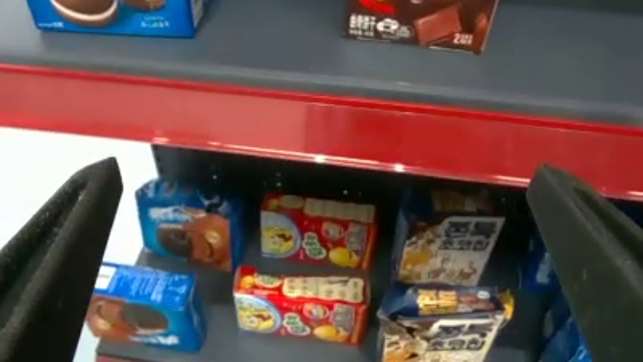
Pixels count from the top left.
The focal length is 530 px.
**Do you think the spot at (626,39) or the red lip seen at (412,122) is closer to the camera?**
Out of the spot at (626,39) and the red lip seen at (412,122), closest to the camera is the red lip seen at (412,122).

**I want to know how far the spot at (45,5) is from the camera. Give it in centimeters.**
The spot at (45,5) has a depth from the camera of 32.7 cm.

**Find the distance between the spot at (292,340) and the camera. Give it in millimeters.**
In this image, the depth of the spot at (292,340) is roughly 611 mm.

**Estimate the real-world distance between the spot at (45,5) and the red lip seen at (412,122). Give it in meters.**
Measured point to point, the spot at (45,5) and the red lip seen at (412,122) are 0.242 m apart.

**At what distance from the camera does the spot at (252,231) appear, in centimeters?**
From the viewpoint of this photo, the spot at (252,231) is 70.6 cm away.

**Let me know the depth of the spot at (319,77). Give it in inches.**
The camera sees the spot at (319,77) at a depth of 12.0 in.

